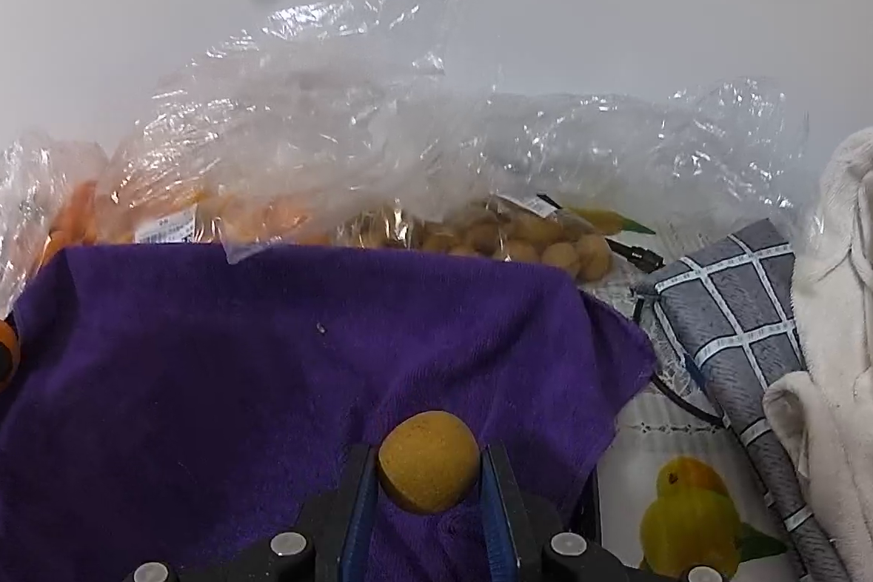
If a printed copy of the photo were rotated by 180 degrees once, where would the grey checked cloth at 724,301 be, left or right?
Left.

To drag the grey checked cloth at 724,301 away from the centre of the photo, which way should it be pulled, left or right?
Right.

